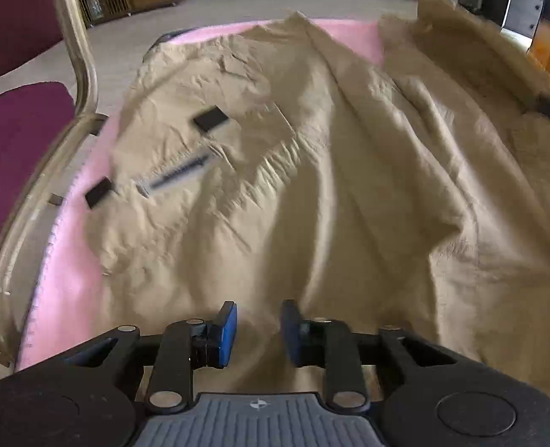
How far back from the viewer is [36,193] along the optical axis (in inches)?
9.31

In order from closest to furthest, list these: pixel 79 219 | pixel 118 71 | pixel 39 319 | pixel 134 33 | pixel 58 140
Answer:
pixel 39 319
pixel 79 219
pixel 58 140
pixel 118 71
pixel 134 33

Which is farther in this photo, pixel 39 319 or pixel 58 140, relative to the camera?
pixel 58 140

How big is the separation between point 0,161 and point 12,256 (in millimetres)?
113

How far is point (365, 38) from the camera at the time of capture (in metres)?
0.336

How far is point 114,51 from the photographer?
4.103 feet

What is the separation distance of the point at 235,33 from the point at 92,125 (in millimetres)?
214

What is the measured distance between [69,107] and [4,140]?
93mm

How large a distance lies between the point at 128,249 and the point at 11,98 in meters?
0.338

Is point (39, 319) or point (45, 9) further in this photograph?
point (45, 9)

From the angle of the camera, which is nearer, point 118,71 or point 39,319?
point 39,319

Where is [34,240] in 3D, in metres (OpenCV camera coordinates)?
(-0.213, 0.014, 0.215)

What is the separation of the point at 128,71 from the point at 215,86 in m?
1.096

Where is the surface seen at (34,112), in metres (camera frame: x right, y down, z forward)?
(-0.285, -0.137, 0.272)

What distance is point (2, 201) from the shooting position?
0.211 meters

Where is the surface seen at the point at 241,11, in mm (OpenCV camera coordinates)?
(-163, -1122, 1359)

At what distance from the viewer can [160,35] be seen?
1278 mm

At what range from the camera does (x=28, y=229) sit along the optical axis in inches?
8.54

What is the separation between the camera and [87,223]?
212 millimetres

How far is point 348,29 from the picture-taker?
350 mm

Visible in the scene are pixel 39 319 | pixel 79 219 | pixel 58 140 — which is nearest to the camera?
pixel 39 319

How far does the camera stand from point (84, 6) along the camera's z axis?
149.3cm

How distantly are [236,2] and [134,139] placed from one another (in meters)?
1.746
